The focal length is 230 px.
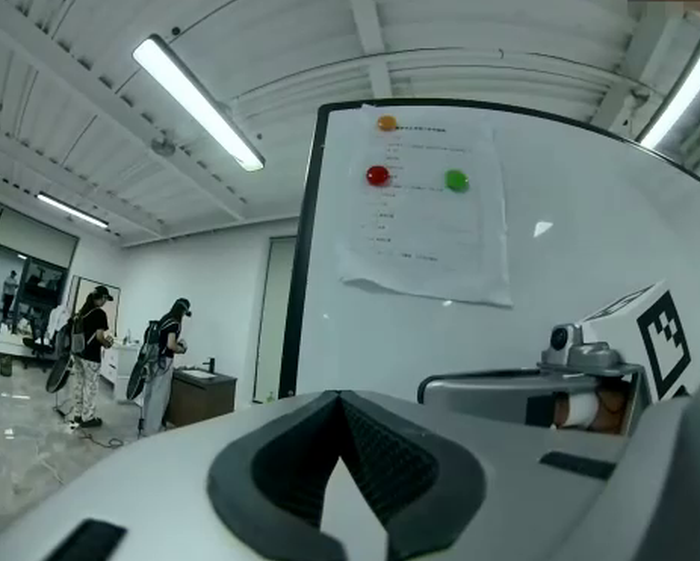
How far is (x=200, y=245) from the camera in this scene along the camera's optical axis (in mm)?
3183

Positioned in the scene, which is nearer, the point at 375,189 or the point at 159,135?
the point at 375,189

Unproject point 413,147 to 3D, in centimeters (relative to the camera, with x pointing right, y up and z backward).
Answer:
(9.6, 19.7, -30.6)

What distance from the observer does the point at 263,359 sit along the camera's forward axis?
8.511ft

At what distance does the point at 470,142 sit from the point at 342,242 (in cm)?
25.3

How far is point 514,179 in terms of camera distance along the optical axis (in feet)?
0.888

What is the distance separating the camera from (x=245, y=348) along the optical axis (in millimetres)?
2633

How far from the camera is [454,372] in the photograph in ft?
0.734

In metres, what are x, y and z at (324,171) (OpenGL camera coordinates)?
(-0.037, 0.160, -0.315)

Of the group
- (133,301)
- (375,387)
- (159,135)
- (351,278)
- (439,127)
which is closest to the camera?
(375,387)

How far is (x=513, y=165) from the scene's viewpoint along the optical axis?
0.277 metres

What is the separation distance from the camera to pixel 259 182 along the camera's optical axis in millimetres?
2386

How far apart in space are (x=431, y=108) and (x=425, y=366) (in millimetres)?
402

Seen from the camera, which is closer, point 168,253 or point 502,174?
point 502,174

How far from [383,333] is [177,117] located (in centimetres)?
239.8

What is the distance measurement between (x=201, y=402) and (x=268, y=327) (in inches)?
45.72

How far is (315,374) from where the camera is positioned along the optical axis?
244 millimetres

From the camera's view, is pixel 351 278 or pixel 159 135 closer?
pixel 351 278

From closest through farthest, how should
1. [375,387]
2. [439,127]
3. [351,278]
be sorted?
[375,387], [351,278], [439,127]

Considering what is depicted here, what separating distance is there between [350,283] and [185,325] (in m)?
3.629

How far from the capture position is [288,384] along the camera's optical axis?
242 millimetres

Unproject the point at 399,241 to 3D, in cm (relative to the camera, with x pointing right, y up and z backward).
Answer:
(6.0, 4.7, -27.0)

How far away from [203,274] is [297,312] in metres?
3.489
